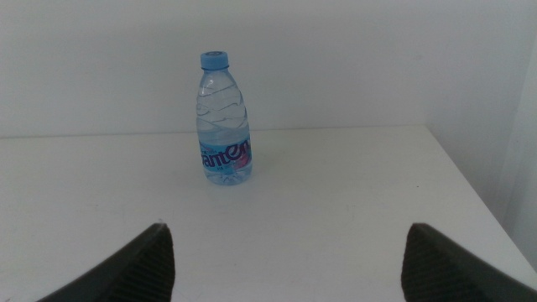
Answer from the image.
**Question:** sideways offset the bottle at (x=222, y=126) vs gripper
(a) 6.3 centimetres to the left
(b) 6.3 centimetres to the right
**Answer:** (a) 6.3 centimetres to the left

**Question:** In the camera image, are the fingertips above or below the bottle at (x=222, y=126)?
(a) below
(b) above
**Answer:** (a) below

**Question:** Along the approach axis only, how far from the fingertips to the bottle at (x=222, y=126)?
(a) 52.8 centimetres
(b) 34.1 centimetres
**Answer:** (b) 34.1 centimetres

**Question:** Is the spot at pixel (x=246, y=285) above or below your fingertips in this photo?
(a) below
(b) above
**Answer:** (a) below

